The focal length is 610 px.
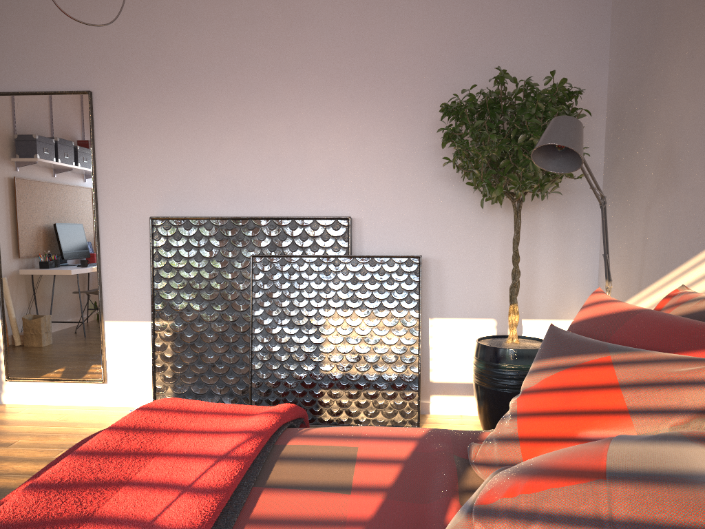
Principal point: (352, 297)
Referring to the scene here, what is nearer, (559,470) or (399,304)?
(559,470)

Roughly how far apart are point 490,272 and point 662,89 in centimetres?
136

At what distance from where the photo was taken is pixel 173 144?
3.79m

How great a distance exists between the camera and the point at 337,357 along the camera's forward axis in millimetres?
3632

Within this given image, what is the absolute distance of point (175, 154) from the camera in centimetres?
380

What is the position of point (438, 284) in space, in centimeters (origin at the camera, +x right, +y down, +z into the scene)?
(53, -8, 377)

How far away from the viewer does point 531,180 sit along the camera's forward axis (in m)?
3.03

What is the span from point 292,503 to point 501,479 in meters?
0.54

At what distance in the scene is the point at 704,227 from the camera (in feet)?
7.88

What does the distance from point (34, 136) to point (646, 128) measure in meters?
3.56

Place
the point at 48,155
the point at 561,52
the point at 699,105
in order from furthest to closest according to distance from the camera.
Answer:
1. the point at 48,155
2. the point at 561,52
3. the point at 699,105

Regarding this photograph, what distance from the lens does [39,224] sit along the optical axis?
391 cm

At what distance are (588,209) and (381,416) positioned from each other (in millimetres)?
1748

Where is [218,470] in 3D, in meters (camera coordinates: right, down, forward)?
(-0.31, 0.40, 1.41)

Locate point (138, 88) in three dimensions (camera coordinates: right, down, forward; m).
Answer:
(-1.32, -1.29, 3.76)

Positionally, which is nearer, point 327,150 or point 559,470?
point 559,470

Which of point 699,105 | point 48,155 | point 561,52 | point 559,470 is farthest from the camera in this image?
point 48,155

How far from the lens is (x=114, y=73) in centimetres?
377

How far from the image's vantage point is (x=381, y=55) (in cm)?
363

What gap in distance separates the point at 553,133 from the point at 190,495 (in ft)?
5.87

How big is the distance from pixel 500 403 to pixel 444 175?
1.39m

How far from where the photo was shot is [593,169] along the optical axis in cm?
361
